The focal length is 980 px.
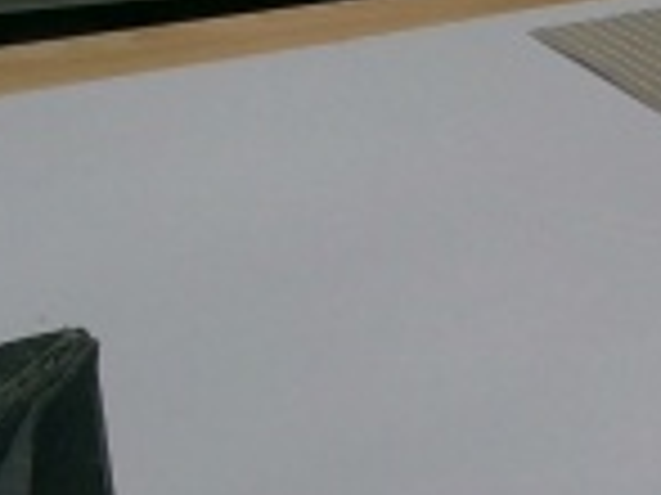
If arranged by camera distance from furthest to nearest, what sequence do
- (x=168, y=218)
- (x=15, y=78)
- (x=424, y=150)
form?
(x=15, y=78)
(x=424, y=150)
(x=168, y=218)

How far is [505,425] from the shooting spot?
0.862ft

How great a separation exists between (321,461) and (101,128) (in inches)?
7.98

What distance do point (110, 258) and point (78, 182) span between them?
52 mm

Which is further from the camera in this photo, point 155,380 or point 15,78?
point 15,78

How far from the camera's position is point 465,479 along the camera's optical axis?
247 millimetres

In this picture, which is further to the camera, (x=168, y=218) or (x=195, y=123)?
(x=195, y=123)

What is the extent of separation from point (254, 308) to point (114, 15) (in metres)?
1.52

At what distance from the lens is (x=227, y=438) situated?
0.849 feet

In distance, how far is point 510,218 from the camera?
0.36 metres

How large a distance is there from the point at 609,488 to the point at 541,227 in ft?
0.42

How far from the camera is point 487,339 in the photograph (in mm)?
295

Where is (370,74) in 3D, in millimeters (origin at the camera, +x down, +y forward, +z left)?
(-79, 456, -20)

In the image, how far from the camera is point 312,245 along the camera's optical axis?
33.8 cm

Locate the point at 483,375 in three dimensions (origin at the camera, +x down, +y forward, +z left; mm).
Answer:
(38, 281, -45)

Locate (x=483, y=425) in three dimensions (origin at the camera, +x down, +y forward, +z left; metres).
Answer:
(0.049, 0.263, -0.042)

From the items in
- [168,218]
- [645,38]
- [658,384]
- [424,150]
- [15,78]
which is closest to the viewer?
[658,384]

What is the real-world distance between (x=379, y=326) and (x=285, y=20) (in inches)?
10.81

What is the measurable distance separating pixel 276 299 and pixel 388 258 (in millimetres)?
44

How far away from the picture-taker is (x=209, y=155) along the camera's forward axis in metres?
0.39

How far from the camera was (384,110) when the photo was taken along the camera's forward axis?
1.400 ft

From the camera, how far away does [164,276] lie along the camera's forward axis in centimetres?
32.2

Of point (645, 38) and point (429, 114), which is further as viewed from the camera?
point (645, 38)
